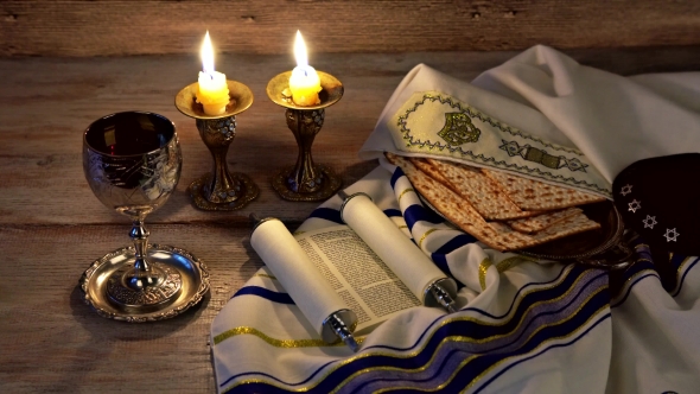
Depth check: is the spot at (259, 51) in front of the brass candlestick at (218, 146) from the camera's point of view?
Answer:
no
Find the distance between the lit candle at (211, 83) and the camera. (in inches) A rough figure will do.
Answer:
Approximately 39 inches.
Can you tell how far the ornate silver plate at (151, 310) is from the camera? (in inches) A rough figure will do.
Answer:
It's 37 inches away.
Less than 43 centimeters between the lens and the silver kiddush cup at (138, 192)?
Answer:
no
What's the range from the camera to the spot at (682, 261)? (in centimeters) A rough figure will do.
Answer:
97 centimeters.
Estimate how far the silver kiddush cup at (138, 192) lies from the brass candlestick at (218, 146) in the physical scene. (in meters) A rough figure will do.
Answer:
Around 0.14 meters, point to point.
